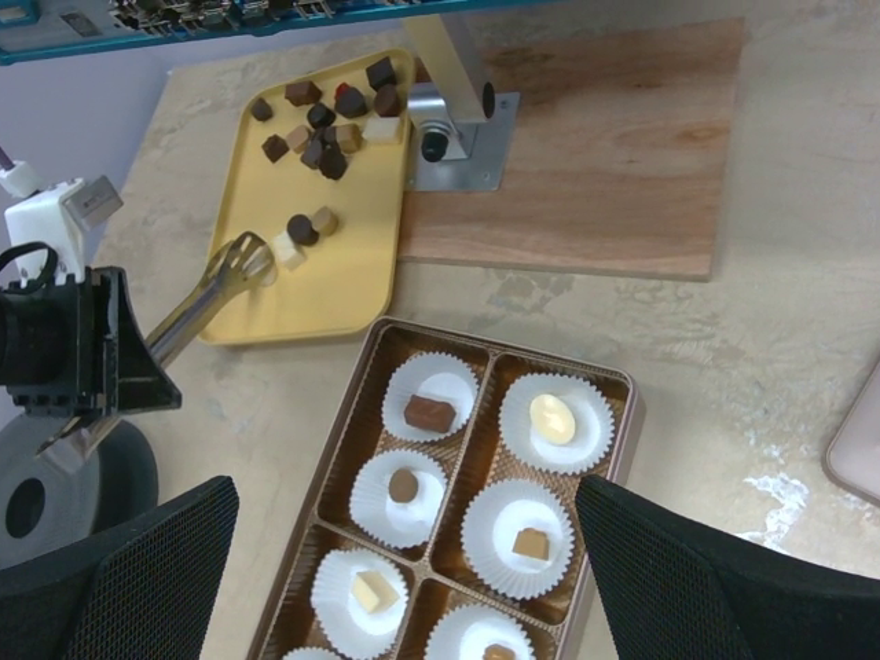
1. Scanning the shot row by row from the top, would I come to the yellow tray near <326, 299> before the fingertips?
Yes.
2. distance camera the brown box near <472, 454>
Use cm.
41.5 cm.
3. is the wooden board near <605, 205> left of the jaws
No.
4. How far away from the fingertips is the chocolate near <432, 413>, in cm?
30.7 cm.
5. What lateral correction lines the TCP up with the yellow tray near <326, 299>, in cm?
Left by 7.4 cm.
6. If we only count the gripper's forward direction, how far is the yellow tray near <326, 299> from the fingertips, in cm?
34.1 cm.
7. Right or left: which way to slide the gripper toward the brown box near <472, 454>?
Right.
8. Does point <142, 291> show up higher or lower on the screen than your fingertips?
Higher.
